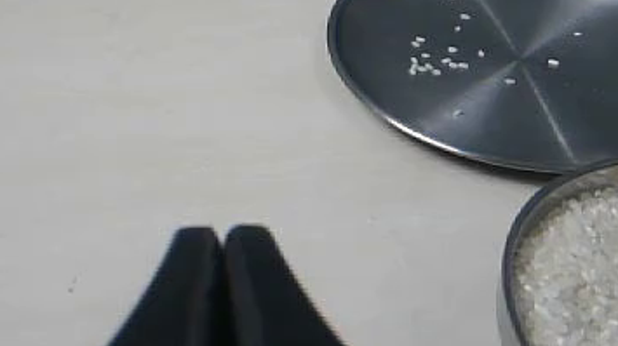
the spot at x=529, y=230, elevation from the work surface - 61 mm
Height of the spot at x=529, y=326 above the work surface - 59 mm
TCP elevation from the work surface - 174 mm
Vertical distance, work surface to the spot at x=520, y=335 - 63 mm
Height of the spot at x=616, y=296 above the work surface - 56 mm
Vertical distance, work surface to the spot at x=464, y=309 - 0 mm
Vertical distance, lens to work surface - 269 mm
